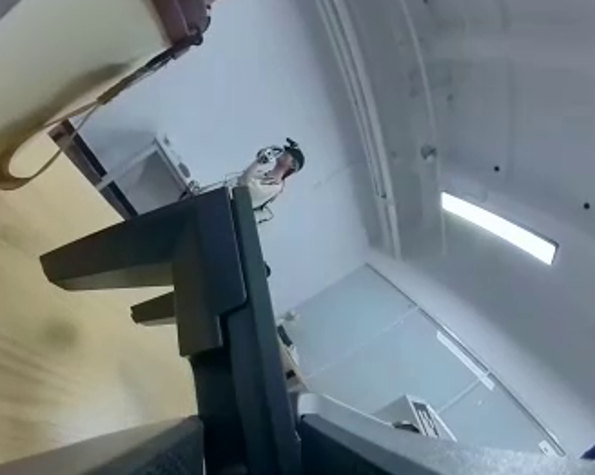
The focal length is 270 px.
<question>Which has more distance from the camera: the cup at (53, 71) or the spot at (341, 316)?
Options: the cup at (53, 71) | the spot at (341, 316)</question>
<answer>the spot at (341, 316)</answer>
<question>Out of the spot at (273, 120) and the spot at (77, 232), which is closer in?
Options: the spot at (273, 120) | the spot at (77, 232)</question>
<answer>the spot at (77, 232)</answer>
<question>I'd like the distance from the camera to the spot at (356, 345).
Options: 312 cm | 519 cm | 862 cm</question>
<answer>312 cm</answer>
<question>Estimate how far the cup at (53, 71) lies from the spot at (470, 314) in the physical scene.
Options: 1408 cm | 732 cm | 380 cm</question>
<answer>380 cm</answer>
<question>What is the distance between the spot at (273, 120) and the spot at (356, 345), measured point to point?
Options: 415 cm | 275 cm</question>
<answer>275 cm</answer>
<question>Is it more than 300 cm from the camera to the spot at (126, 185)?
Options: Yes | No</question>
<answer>No</answer>
